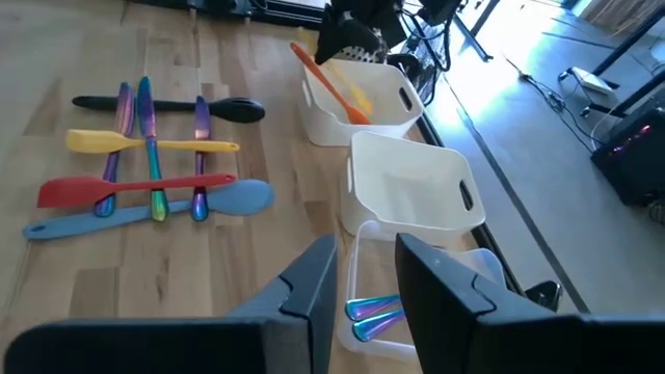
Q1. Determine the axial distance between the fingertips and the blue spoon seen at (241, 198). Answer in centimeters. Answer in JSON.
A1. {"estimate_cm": 32.5}

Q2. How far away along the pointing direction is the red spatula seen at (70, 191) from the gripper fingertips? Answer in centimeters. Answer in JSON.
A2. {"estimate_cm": 24.9}

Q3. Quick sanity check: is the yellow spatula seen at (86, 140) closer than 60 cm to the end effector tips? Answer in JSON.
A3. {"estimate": true}

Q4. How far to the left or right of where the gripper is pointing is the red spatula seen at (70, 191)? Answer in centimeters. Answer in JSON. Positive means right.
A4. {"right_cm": -31.1}

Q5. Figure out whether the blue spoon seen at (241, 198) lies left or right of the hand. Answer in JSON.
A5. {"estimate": "left"}

